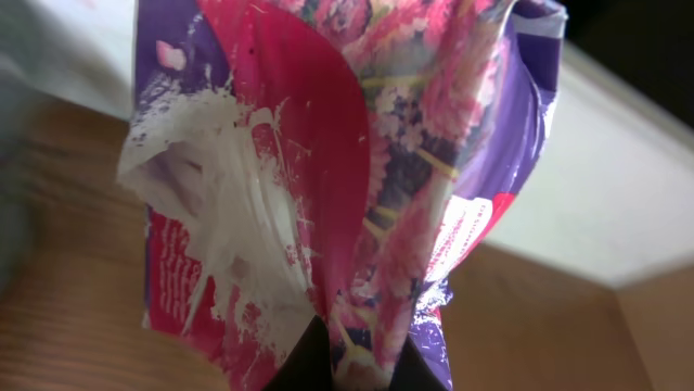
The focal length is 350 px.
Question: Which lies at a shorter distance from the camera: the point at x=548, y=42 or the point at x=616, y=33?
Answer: the point at x=548, y=42

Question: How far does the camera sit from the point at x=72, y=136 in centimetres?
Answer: 47.3 cm

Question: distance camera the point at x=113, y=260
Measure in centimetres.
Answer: 42.3 cm

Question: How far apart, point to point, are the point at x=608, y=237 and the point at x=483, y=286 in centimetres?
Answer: 28.0 cm

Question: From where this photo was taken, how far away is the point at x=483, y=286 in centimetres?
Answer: 72.2 cm

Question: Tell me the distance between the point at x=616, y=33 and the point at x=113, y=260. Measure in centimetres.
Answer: 69.9 cm

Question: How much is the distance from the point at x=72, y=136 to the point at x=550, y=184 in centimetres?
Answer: 72.5 cm

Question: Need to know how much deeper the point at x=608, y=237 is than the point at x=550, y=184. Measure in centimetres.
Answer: 13.4 cm

